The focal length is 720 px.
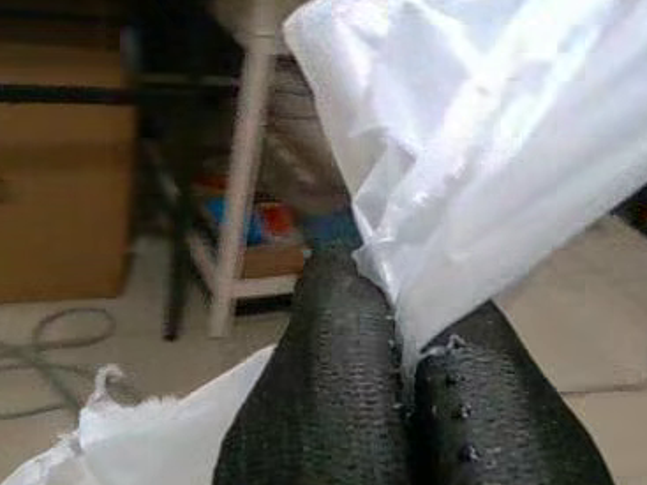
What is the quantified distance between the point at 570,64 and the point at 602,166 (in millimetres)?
12

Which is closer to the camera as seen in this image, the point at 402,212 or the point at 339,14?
the point at 402,212

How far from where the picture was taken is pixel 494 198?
7.9 centimetres

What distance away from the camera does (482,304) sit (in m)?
0.078

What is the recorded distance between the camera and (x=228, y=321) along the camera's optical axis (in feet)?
4.501

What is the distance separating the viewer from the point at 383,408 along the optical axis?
0.200ft

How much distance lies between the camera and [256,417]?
2.50 inches

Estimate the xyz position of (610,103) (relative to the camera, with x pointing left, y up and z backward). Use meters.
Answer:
(-0.032, 0.015, -0.079)

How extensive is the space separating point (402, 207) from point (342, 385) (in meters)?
0.029

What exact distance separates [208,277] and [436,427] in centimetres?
131.3

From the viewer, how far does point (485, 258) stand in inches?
3.04

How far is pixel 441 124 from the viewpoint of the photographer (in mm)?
88

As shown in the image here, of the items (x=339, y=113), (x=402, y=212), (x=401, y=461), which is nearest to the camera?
(x=401, y=461)

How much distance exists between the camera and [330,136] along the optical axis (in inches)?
4.34

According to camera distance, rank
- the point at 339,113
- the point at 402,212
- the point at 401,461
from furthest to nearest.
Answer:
the point at 339,113
the point at 402,212
the point at 401,461

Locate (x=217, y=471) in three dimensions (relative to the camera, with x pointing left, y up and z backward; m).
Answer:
(0.009, -0.020, -0.064)

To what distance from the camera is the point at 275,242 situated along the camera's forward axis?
1393mm

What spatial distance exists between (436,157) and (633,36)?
26 mm

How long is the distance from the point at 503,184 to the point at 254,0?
107.4 centimetres

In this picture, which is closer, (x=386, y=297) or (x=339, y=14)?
(x=386, y=297)

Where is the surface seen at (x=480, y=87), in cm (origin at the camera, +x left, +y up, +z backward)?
(-1.9, 1.9, -8.8)

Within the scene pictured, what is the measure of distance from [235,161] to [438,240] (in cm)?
112.8

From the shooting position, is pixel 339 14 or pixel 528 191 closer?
pixel 528 191
